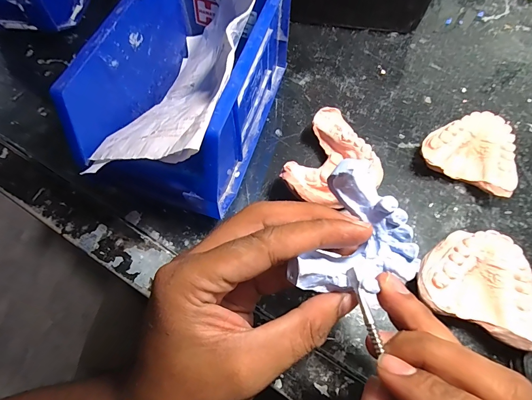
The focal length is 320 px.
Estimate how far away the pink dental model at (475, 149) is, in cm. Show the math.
Edge pixels: (421, 154), (515, 154)
Real size ≈ 7.3 cm
Apparent size = 515 - 421 = 94 px
Distance from the camera = focal length * real size / apparent size = 320 * 7.3 / 94 = 24.9 cm
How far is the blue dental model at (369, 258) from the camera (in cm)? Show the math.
Edge pixels: (364, 160), (304, 290)
Real size ≈ 6.8 cm
Apparent size = sqrt((364 - 304)^2 + (290 - 160)^2) = 143 px
Distance from the camera = focal length * real size / apparent size = 320 * 6.8 / 143 = 15.2 cm
